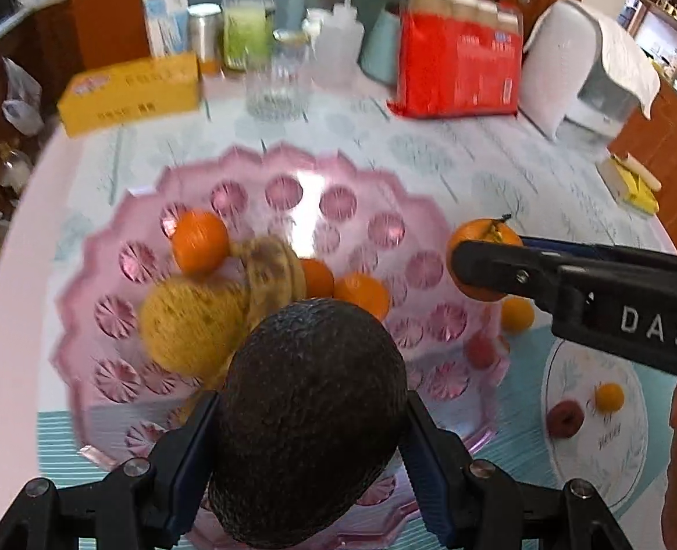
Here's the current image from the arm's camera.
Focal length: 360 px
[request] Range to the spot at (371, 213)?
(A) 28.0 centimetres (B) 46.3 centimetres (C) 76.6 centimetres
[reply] A
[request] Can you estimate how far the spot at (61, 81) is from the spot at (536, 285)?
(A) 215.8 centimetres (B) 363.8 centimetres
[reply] A
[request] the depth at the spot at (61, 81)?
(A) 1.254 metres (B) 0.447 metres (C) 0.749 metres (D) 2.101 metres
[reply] A
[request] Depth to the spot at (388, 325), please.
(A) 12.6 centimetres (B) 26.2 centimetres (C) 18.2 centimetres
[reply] B
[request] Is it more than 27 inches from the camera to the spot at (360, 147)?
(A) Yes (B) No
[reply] B
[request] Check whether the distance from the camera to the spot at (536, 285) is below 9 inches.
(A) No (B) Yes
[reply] B
